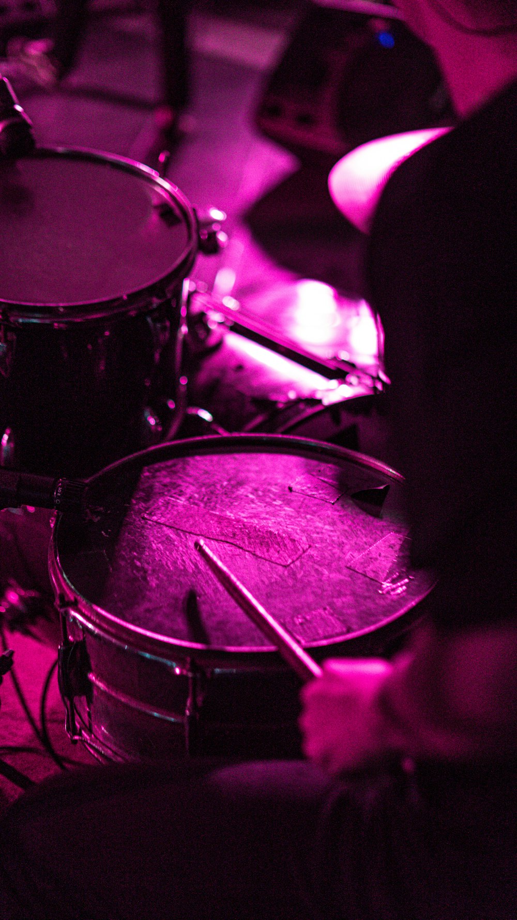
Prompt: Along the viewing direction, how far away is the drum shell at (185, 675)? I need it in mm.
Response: 967 mm

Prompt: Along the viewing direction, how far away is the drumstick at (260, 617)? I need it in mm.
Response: 962 mm

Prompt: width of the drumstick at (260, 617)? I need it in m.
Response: 0.013 m

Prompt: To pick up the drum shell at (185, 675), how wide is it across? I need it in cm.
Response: 30.1 cm

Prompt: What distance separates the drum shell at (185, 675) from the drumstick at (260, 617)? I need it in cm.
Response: 8.3 cm

